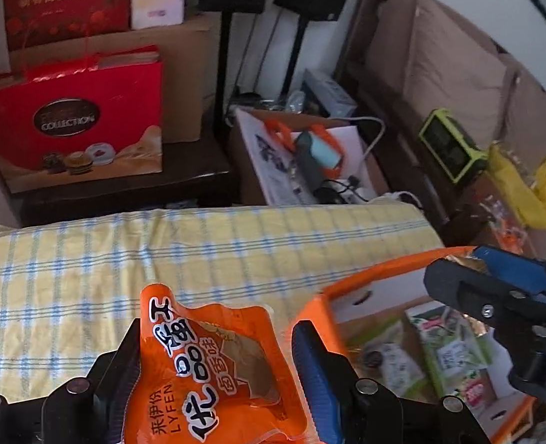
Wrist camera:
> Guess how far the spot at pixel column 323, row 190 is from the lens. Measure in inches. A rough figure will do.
25 inches.
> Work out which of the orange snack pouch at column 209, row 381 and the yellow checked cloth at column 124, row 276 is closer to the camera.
The orange snack pouch.
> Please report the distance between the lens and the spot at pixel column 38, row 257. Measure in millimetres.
227 millimetres.
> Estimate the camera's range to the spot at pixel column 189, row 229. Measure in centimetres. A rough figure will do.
29 centimetres.
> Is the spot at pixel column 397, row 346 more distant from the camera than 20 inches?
Nope.
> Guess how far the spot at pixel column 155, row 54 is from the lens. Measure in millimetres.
413 millimetres.
